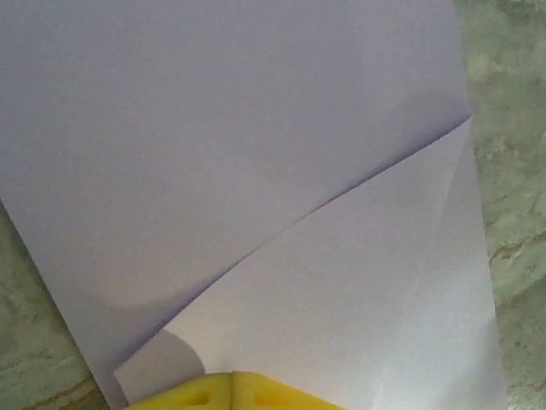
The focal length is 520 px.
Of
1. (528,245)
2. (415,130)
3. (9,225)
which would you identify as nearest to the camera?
(9,225)

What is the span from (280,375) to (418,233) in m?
0.045

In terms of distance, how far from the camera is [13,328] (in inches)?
2.76

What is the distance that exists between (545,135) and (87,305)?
0.126 metres

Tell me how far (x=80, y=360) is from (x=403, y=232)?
0.240 ft

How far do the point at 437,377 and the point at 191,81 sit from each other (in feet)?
0.329

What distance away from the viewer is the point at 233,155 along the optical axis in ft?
0.286

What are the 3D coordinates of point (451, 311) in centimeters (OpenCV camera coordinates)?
(4.4, 2.7, 13.3)

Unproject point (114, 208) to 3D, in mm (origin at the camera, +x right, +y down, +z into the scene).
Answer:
(-24, 1, 76)

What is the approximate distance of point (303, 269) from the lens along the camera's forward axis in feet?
0.332

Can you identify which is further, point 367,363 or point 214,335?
point 367,363

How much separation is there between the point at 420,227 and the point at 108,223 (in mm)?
73

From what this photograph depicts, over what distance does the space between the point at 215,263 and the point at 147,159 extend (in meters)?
0.022

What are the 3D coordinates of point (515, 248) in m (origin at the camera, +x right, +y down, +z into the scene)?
(0.065, 0.012, 0.145)

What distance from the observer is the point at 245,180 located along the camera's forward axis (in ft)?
0.293

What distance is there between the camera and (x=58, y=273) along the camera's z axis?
73 mm

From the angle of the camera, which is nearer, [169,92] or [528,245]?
[169,92]

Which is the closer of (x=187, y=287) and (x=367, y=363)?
(x=187, y=287)

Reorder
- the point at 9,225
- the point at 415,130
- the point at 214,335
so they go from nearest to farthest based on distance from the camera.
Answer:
the point at 9,225 < the point at 214,335 < the point at 415,130

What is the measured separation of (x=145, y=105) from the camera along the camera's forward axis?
3.01 inches

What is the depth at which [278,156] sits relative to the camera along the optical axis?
0.093 m

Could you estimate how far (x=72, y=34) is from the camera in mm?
68

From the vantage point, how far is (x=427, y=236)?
0.400 feet
